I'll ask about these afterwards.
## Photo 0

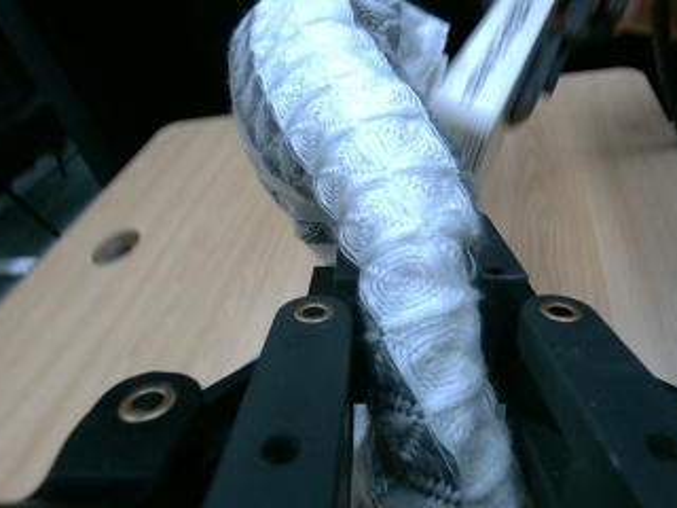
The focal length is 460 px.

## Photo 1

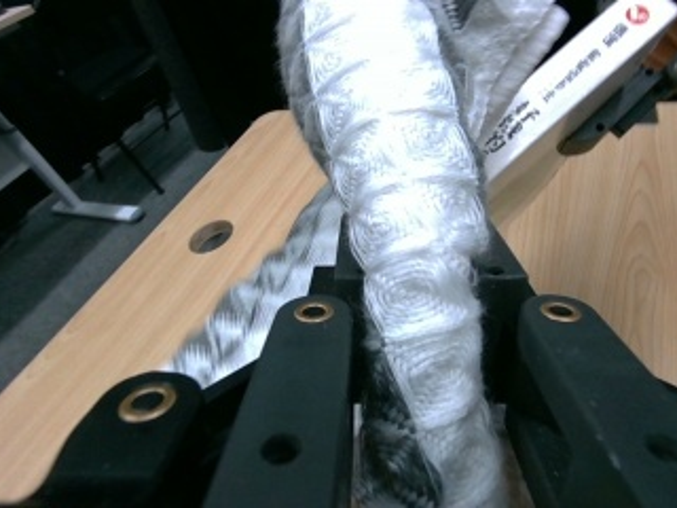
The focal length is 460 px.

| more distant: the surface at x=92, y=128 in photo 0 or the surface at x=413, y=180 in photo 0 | The surface at x=92, y=128 in photo 0 |
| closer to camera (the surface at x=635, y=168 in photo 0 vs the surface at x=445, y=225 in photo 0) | The surface at x=445, y=225 in photo 0 |
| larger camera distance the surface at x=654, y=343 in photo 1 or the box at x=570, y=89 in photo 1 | The surface at x=654, y=343 in photo 1 |
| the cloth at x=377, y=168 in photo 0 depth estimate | 8.2 cm |
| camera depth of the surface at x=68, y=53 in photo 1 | 172.7 cm |
